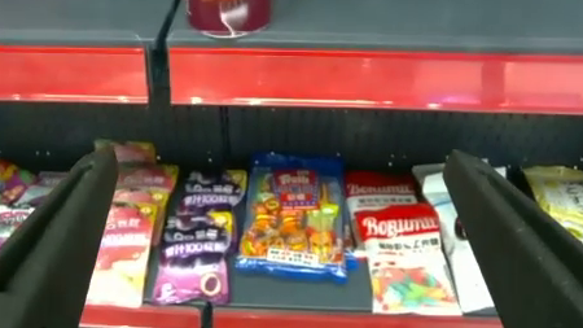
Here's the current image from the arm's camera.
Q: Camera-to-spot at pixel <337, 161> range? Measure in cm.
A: 75.9
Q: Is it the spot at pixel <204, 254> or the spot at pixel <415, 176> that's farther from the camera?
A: spot at pixel <415, 176>
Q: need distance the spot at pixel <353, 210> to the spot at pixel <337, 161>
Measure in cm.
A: 10.5
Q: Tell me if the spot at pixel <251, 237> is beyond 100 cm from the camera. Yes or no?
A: No.
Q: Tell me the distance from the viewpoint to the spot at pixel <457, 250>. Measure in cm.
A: 64.2
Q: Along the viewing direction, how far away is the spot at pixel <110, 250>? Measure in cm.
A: 61.1
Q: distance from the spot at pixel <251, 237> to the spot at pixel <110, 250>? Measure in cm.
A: 21.4
